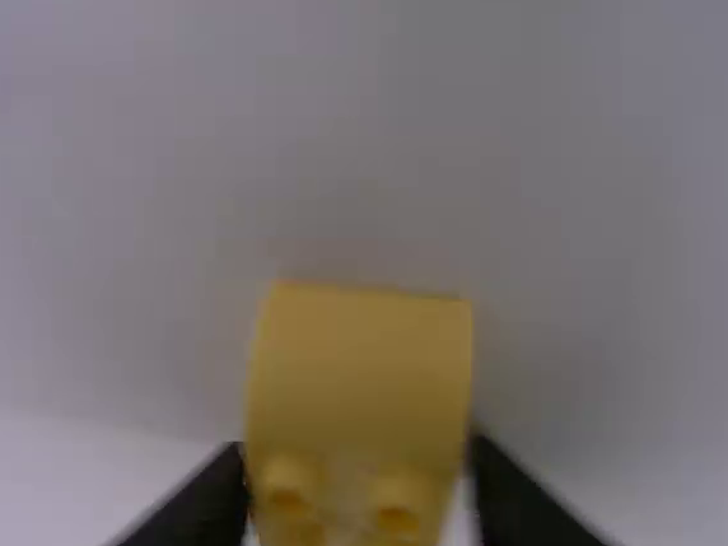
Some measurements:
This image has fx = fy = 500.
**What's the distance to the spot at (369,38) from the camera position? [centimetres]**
Approximately 5.9 centimetres.

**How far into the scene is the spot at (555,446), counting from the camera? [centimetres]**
Approximately 8.9 centimetres.

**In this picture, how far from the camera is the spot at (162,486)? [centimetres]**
Approximately 11.4 centimetres.

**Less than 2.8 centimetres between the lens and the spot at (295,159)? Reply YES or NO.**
NO.

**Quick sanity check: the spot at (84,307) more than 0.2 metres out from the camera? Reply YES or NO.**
NO.

